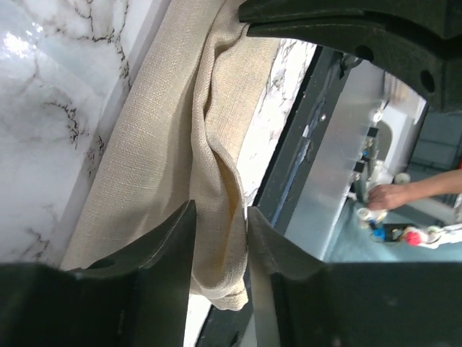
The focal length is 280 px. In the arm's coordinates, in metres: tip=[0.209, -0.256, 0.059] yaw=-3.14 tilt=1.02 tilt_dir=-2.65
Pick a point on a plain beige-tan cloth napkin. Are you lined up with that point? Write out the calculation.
Plain beige-tan cloth napkin: pixel (172, 153)
Spot straight below the gripper: (218, 211)
Error right in the image: about 0.003 m
Error up in the image: about 0.024 m
Image right, in the arm's axes = (cos(yaw), sin(yaw)) = (cos(-3.14), sin(-3.14)) = (-1.000, -0.002)
Image up, in the arm's axes = (-sin(yaw), cos(yaw)) = (0.002, -1.000)
Move = error right * image right + error up * image up = 0.003 * (-1.000, -0.002) + 0.024 * (0.002, -1.000) = (-0.003, -0.024) m
Goal = tip + move = (0.209, -0.256) + (-0.003, -0.024) = (0.206, -0.280) m
Distance to move = sqrt((-0.003)^2 + (-0.024)^2) = 0.024 m
Lined up (within 0.02 m)? 0.024 >= 0.02, so no
